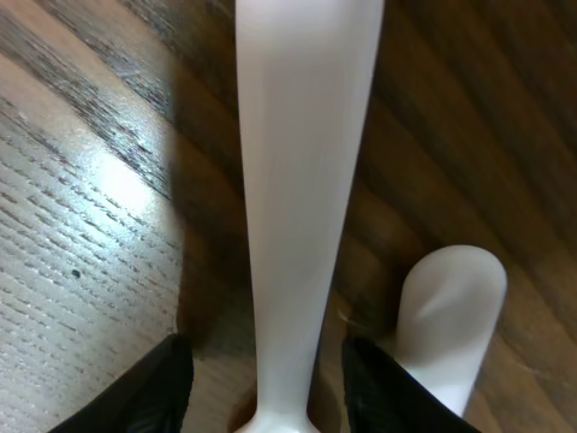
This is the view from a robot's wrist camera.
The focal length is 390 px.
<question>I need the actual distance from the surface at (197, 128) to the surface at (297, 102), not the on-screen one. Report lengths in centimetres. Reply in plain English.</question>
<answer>Around 2.0 centimeters.</answer>
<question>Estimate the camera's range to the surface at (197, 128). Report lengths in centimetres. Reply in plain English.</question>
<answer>7.3 centimeters from the camera.</answer>
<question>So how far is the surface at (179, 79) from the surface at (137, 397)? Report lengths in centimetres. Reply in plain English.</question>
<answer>Around 5.4 centimeters.</answer>
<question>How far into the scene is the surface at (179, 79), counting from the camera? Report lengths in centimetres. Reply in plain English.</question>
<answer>6.8 centimeters, roughly.</answer>
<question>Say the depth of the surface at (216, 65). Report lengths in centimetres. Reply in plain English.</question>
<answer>About 6.8 centimeters.</answer>
